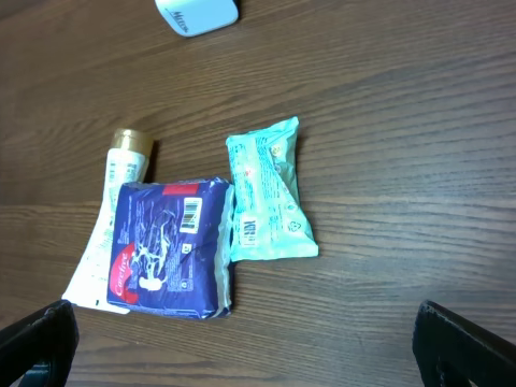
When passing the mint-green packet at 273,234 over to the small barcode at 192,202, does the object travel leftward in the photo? yes
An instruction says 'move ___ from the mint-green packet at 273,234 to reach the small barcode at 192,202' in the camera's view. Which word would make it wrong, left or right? right
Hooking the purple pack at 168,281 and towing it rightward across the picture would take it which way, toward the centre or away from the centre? toward the centre
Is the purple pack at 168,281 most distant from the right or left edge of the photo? right
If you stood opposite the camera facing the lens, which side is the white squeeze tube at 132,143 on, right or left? right
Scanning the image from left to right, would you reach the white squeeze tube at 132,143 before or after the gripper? before
